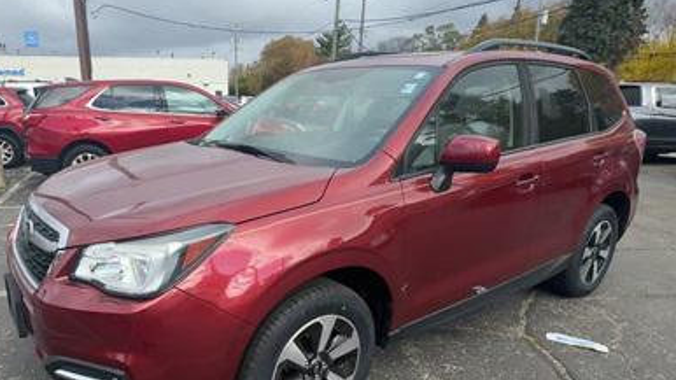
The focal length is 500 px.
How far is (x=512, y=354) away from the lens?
3.15 meters

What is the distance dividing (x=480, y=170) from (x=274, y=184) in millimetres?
935

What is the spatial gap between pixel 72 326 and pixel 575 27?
1927 inches

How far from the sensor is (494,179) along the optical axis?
2794 mm

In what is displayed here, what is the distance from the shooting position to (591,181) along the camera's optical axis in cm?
362

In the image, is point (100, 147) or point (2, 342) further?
point (100, 147)

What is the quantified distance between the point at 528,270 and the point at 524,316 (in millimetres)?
575

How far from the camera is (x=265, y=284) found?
182 centimetres

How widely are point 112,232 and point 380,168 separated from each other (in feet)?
3.83

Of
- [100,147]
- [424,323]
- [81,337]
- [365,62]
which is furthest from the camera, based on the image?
[100,147]

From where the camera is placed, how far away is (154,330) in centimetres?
161

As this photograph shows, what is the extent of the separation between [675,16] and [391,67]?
5795cm

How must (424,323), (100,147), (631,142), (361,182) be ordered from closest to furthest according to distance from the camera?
(361,182)
(424,323)
(631,142)
(100,147)

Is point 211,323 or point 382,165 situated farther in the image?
point 382,165

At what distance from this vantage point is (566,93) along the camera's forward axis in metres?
3.59

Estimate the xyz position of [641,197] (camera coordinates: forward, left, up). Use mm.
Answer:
(8430, -4477, -142)

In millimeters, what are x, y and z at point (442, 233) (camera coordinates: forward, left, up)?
(2546, -487, -219)

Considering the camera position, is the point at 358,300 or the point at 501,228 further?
the point at 501,228

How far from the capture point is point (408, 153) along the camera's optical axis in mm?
2410

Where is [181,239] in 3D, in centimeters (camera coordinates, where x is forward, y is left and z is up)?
(172, 56, -18)

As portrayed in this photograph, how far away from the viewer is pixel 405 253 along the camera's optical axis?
7.82 ft

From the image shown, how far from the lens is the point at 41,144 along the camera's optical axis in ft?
21.6

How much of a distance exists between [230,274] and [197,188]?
474 mm
